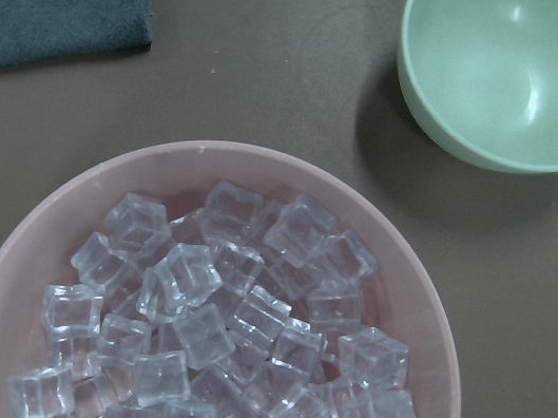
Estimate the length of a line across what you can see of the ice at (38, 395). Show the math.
True size ≈ 2.7 cm
Edges: (10, 399), (72, 392)
Apparent size = √((72 - 10)² + (399 - 392)²) = 62 px
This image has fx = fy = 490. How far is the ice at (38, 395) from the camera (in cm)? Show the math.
Distance from the camera = focal length · true size / apparent size = 490 · 2.7 / 62 = 21.3 cm
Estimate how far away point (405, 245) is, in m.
0.20
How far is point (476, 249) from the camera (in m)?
0.29
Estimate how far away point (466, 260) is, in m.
0.29
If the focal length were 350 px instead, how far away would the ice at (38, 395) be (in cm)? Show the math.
Distance from the camera = focal length · true size / apparent size = 350 · 2.7 / 62 = 15.2 cm
